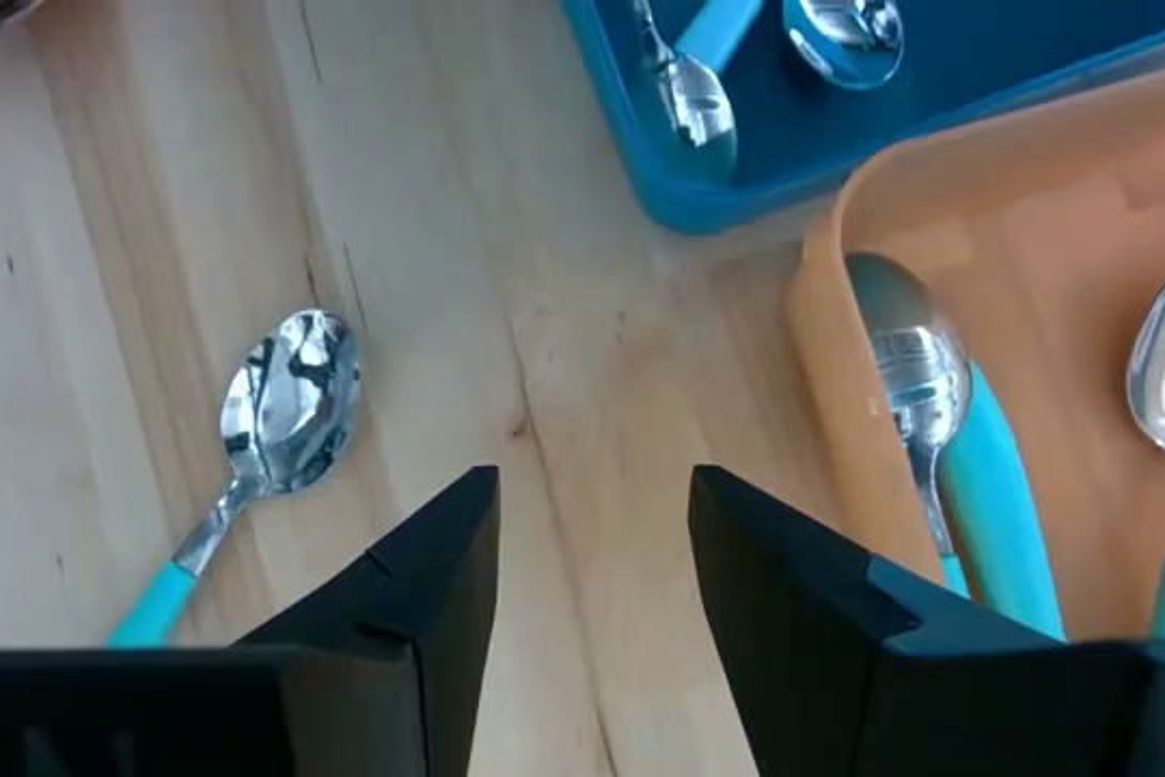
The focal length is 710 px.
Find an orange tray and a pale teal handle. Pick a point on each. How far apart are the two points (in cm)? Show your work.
Orange tray: at (1045, 208), depth ≈ 19.3 cm
Pale teal handle: at (987, 486), depth ≈ 17.8 cm
Offset in the image plane ≈ 7.9 cm
Depth offset = 19.3 − 17.8 = 1.5 cm
Total distance = √(offset in the image plane² + depth offset²) = √(7.9² + 1.5²) = 8.0 cm
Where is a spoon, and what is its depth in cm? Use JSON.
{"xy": [292, 400], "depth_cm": 18.6}
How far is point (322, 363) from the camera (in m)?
0.184
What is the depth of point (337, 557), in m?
0.204
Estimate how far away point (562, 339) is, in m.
0.201
